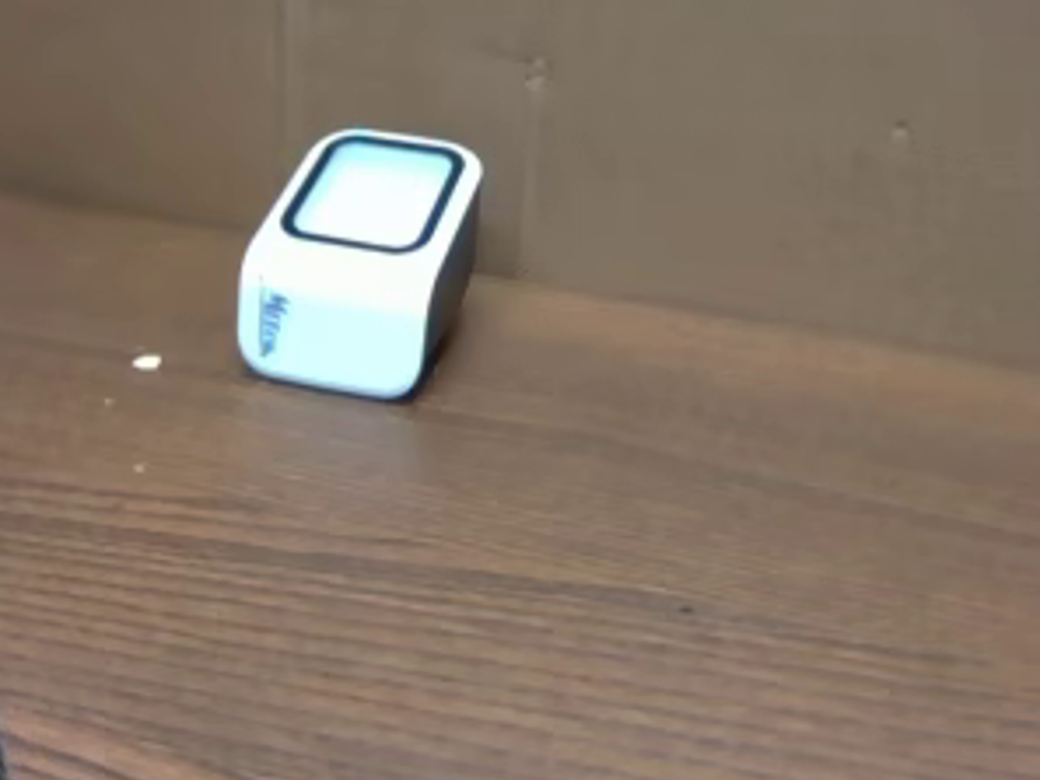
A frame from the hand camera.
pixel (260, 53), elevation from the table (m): 0.110
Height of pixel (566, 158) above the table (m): 0.075
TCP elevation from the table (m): 0.186
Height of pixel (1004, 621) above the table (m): 0.000
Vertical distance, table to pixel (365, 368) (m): 0.016
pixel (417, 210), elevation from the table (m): 0.075
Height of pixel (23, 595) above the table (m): 0.000
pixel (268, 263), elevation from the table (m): 0.056
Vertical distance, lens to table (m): 0.258
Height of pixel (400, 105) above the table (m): 0.091
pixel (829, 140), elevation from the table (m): 0.107
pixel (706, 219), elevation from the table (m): 0.053
